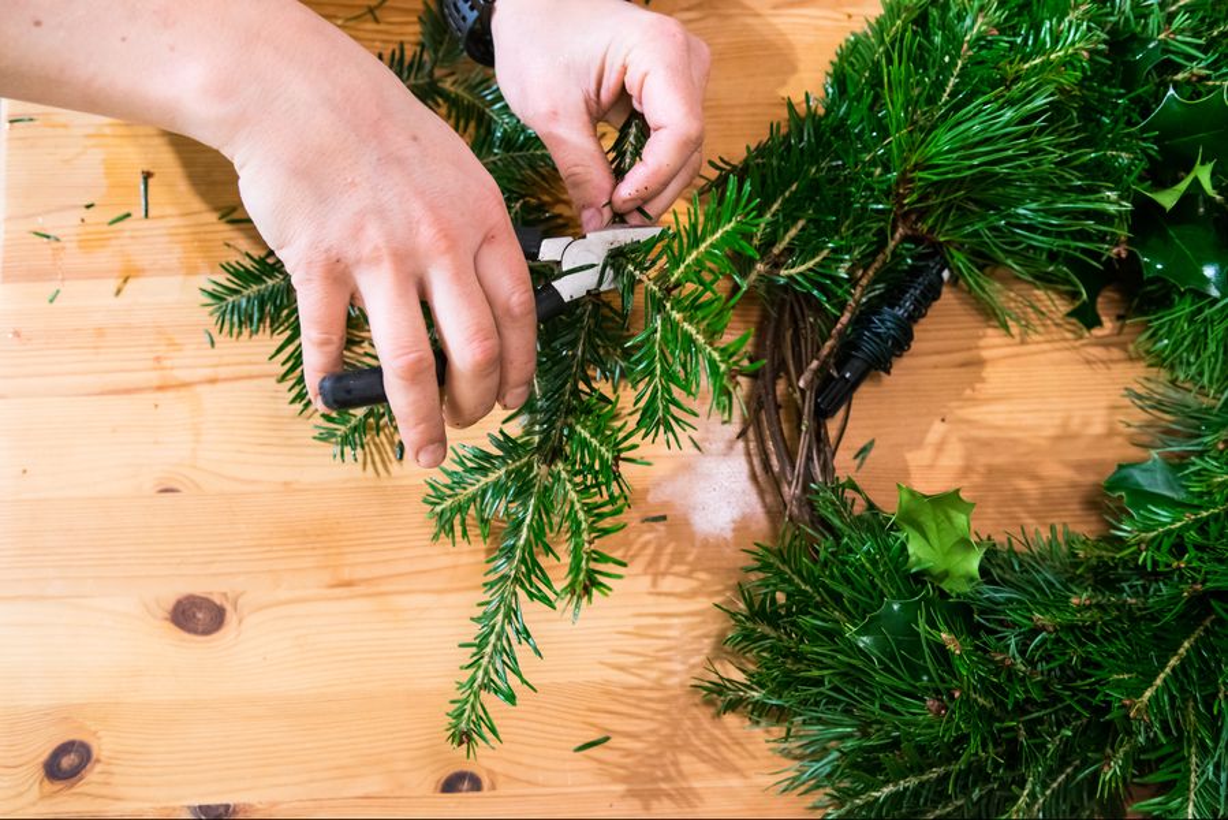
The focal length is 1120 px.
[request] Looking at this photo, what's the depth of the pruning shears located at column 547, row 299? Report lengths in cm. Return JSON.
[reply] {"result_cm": 50.3}
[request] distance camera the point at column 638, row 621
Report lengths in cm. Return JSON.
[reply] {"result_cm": 60.7}
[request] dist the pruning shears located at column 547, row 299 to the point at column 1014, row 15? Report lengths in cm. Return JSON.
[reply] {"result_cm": 26.9}
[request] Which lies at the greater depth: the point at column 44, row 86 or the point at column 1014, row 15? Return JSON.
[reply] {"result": "point at column 1014, row 15"}
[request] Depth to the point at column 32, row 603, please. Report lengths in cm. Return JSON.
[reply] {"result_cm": 59.6}
